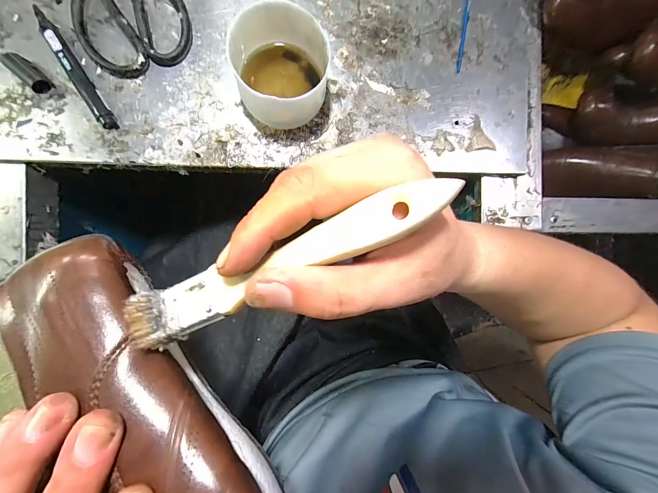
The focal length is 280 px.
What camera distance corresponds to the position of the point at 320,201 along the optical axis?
0.10 meters

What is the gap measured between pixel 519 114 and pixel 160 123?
0.42 metres

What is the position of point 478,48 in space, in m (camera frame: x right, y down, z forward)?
(0.181, -0.240, 0.338)

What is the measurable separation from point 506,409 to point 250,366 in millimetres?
306

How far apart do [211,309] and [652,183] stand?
529 mm

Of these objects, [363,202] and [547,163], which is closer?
[363,202]

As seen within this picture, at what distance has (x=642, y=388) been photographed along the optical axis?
0.612ft

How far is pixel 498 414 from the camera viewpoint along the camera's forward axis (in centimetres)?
24.2

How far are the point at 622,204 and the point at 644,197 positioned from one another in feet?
0.10

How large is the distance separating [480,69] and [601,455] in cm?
38.5

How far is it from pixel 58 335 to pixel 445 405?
0.29m

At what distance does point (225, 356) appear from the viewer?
16.63 inches

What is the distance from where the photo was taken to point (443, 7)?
33.2 cm

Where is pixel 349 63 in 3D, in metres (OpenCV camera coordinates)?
(0.023, -0.208, 0.317)

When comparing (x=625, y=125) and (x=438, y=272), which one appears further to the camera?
(x=625, y=125)

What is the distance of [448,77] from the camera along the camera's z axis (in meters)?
0.33

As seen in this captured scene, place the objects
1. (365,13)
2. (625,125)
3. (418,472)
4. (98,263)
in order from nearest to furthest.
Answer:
1. (98,263)
2. (418,472)
3. (365,13)
4. (625,125)

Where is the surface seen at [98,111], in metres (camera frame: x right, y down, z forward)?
(-0.223, -0.131, 0.270)

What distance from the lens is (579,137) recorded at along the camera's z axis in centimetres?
42.3

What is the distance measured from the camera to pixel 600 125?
400 mm

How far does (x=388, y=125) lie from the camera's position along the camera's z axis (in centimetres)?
32.4

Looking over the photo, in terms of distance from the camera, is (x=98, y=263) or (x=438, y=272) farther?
(x=98, y=263)

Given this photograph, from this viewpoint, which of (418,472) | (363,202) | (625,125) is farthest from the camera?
(625,125)
